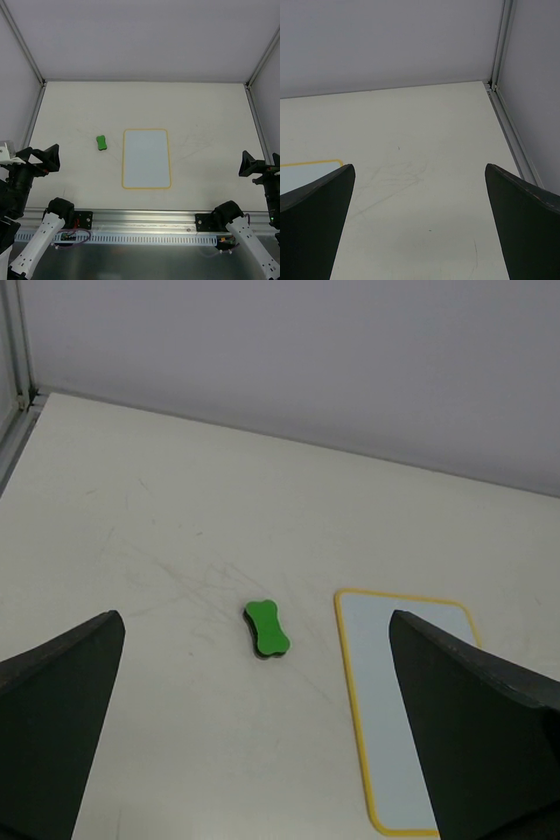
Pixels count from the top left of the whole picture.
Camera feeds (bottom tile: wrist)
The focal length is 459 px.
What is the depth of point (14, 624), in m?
0.49
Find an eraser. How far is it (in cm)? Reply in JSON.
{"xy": [268, 629], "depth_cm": 55.1}
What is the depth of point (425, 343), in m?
0.70
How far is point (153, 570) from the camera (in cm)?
57.7
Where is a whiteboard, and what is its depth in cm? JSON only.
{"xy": [375, 723], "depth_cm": 52.4}
